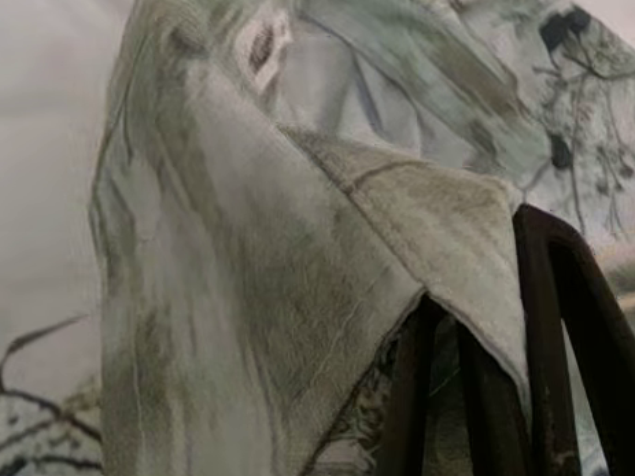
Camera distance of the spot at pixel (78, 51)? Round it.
about 33 cm
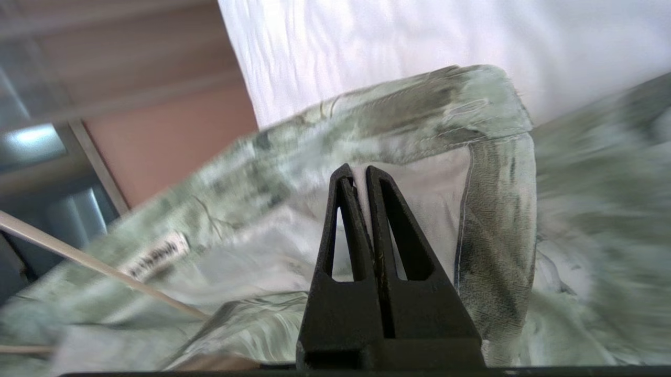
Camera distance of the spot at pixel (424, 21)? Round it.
about 23 cm
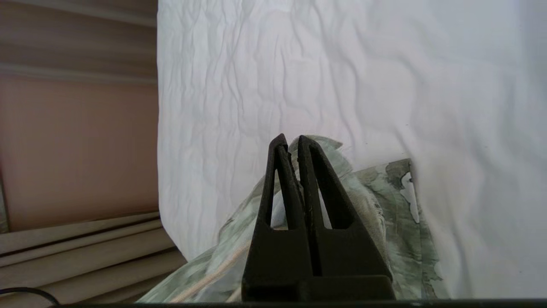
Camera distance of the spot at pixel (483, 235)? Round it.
about 18 cm
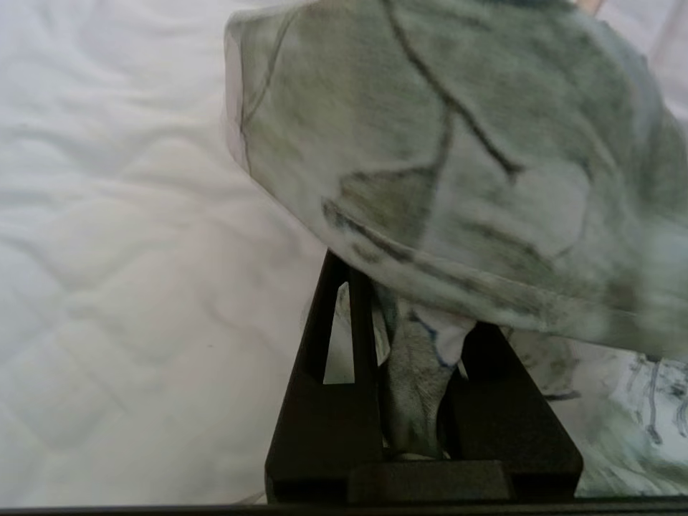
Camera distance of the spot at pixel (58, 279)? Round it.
about 26 cm
